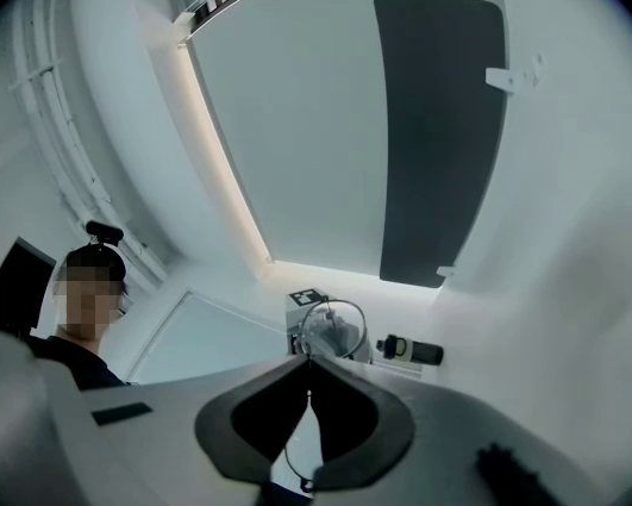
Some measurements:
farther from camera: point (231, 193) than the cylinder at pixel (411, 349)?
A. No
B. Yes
B
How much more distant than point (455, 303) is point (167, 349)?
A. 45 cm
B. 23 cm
A
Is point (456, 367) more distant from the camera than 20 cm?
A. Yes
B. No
A
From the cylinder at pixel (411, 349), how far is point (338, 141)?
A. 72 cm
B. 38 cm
A
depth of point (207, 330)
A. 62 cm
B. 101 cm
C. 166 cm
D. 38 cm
B
